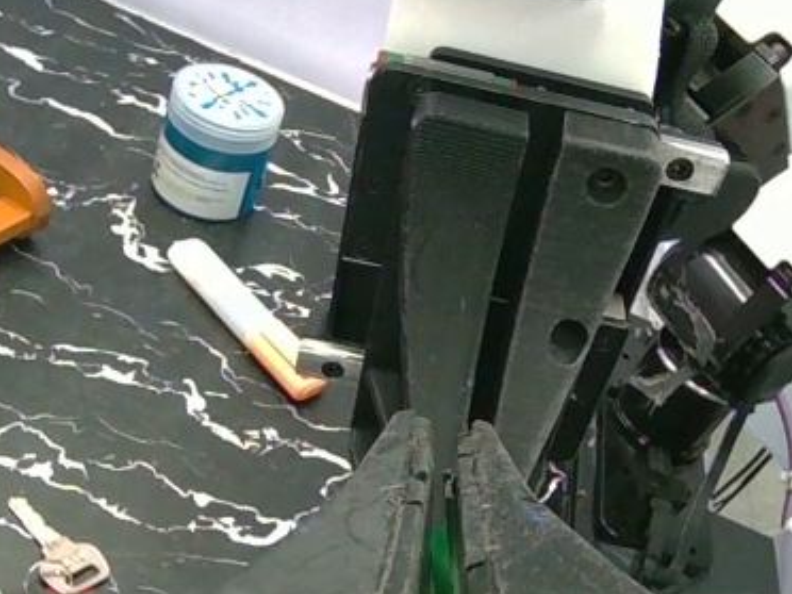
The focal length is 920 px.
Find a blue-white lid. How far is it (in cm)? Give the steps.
Location: (226, 109)
Endpoints: (170, 94), (279, 121)
Size in the image = sqrt((279 - 170)**2 + (121 - 94)**2) = 112 px
Physical size ~ 6.2 cm
Distance from the camera = focal length * physical size / size in the image = 920 * 6.2 / 112 = 50.9 cm
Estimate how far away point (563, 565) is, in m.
0.08
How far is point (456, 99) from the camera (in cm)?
17.8
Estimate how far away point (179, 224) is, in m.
0.54
